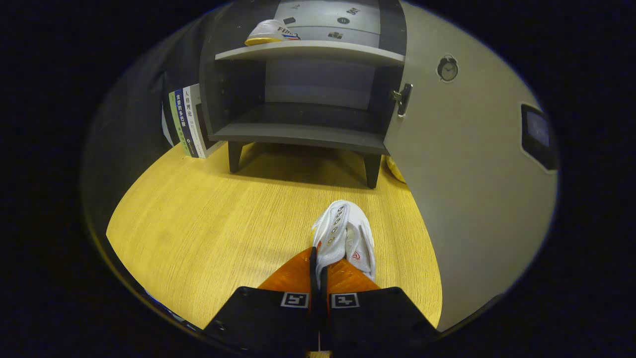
What's the depth of the point at (x=425, y=261) in this frame?
From where the picture was taken, the point at (x=425, y=261) is about 21.2 centimeters away.
How far from the camera would you say the point at (x=251, y=75) is?
Seen from the camera, the point at (x=251, y=75) lies at a depth of 28.3 centimeters.
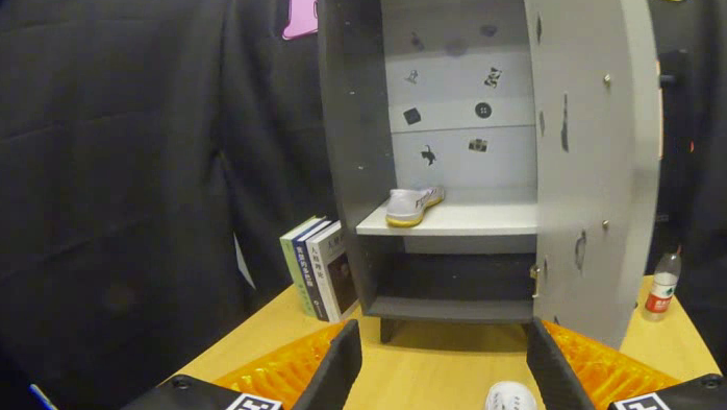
What's the depth of the point at (x=258, y=332) in this frame?
From where the picture was taken, the point at (x=258, y=332) is about 80.7 centimeters away.
How far from the camera would you say the point at (x=301, y=298) is?
Seen from the camera, the point at (x=301, y=298) lies at a depth of 83.5 centimeters.
